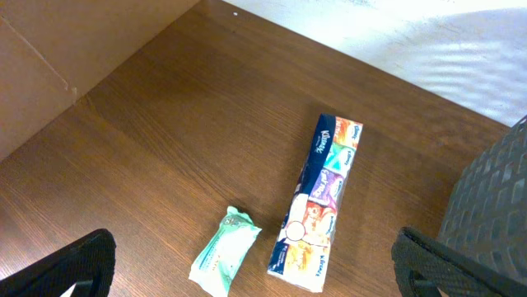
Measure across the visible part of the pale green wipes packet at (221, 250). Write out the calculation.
Physical span ≈ 5.4 cm
Edges: (208, 243), (241, 260)
Span in pixels = √((241 - 208)² + (260 - 243)²) = 37 px
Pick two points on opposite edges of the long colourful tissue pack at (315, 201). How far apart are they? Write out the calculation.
Physical span ≈ 6.6 cm
Edges: (293, 196), (338, 207)
Span in pixels = √((338 - 293)² + (207 - 196)²) = 46 px
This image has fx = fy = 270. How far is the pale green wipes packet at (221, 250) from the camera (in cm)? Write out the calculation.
Depth = focal length × physical span / span in pixels = 270 × 5.4 / 37 = 39.4 cm
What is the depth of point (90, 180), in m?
0.47
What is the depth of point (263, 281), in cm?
39.0
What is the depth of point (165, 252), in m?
0.41
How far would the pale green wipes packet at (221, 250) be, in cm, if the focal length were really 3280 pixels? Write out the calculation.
Depth = focal length × physical span / span in pixels = 3280 × 5.4 / 37 = 478.7 cm
